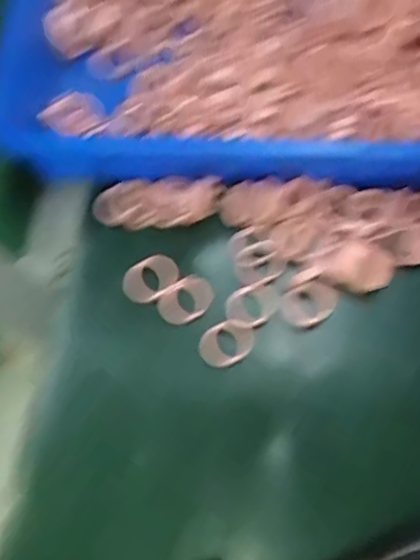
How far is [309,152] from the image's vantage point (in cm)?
32.4

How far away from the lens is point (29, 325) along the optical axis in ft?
1.096

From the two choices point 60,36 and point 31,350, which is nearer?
point 31,350

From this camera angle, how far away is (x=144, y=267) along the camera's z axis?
349mm

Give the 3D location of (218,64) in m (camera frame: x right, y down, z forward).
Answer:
(0.007, -0.149, 0.368)

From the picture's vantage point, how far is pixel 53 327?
33.6 cm

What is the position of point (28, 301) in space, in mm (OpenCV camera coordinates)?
(-117, 14, 335)

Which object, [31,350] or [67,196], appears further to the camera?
[67,196]

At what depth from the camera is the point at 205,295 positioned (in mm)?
346

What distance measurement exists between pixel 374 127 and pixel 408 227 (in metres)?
0.070

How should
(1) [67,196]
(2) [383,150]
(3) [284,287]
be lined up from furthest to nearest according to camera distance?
(1) [67,196] → (3) [284,287] → (2) [383,150]

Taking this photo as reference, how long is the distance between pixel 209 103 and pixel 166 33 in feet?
0.284

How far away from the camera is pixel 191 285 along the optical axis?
0.345 meters

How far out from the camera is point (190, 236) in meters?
0.376

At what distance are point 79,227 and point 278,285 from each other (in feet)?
0.491

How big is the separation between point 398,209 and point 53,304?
9.47 inches

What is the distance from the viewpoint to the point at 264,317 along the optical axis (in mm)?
332

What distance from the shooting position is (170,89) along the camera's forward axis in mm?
369

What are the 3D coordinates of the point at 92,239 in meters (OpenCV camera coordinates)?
(-0.085, -0.028, 0.377)

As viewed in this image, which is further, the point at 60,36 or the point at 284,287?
the point at 60,36

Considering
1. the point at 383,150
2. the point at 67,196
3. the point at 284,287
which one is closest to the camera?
the point at 383,150

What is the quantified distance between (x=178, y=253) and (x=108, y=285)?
63mm
